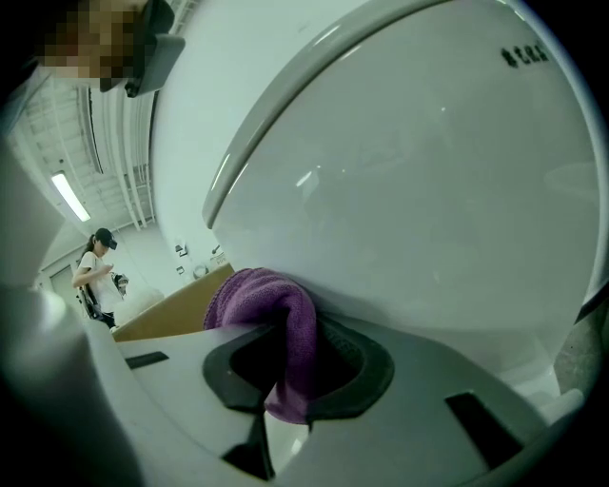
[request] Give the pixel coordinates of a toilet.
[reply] (x=429, y=200)
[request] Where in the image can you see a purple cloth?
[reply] (x=279, y=313)
